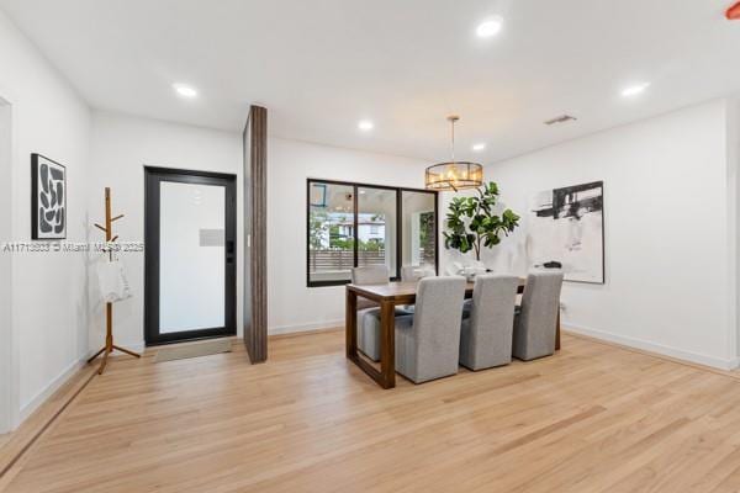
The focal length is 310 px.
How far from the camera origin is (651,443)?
74.2 inches

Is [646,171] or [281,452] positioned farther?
[646,171]

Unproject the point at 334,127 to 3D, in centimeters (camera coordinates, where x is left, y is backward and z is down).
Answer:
(44, -388, -148)

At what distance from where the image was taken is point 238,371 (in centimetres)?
298

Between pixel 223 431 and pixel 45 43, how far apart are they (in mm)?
3028

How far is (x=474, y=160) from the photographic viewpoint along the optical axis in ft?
17.9

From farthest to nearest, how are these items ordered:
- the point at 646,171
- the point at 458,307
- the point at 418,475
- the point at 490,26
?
the point at 646,171 > the point at 458,307 > the point at 490,26 > the point at 418,475

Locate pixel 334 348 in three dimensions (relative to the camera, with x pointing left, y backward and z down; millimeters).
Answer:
(414, -3678, 1200)

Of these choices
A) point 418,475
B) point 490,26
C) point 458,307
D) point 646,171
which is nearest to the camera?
point 418,475

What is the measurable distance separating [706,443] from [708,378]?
1346 mm

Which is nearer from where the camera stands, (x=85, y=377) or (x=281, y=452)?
(x=281, y=452)

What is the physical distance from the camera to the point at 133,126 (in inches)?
138

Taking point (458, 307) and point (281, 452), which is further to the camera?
point (458, 307)

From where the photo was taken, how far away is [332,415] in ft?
7.18

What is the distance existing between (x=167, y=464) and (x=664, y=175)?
5.08 metres

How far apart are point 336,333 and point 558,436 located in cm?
289

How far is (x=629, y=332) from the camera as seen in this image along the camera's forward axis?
371cm

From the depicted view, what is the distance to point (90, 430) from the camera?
6.59ft

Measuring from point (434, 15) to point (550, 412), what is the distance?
2809 millimetres

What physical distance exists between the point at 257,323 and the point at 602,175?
4507 millimetres

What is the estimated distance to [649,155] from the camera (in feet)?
11.7

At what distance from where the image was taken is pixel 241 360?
129 inches

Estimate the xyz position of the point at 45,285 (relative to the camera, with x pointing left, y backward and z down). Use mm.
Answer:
(2531, -2430, 303)
